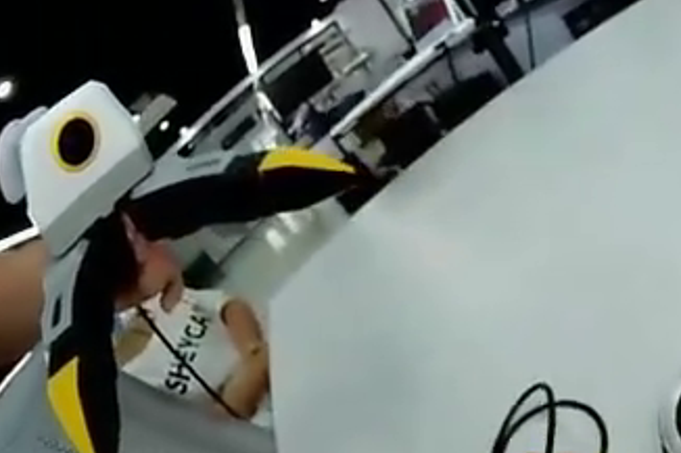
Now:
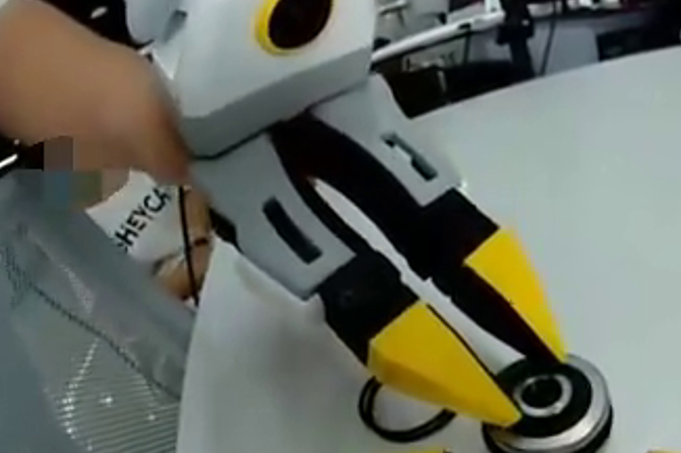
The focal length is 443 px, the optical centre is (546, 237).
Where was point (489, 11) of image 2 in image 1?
[459, 23]
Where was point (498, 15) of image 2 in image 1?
[468, 24]
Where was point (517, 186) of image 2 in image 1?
[562, 182]
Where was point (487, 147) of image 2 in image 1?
[511, 155]
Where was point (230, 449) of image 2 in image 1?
out of view
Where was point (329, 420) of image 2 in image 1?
out of view
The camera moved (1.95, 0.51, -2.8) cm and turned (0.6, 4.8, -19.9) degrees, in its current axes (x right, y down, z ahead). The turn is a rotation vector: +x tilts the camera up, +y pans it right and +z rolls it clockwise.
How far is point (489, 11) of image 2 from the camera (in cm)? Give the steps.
In image 1: (459, 23)
Lens distortion: too large to triangulate
Estimated depth ≈ 59.5 cm
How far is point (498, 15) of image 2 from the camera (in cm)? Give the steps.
In image 1: (468, 24)
Lens distortion: too large to triangulate
Estimated depth ≈ 59.5 cm
